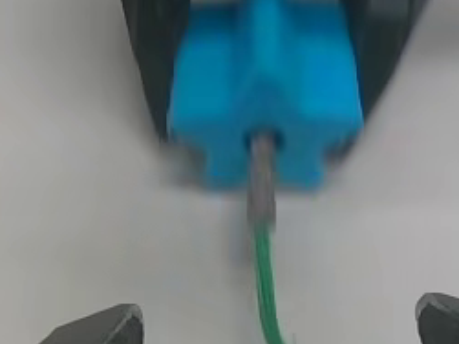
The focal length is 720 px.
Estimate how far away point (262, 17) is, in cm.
12.3
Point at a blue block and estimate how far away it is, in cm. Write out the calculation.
Pixel: (264, 59)
Edges: (174, 74), (355, 74)
Apparent span = 355 − 174 = 181 px
Physical span ≈ 3.2 cm
Distance = focal length × physical span / apparent span = 720 × 3.2 / 181 = 12.7 cm
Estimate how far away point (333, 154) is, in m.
0.145
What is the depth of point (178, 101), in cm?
12.4
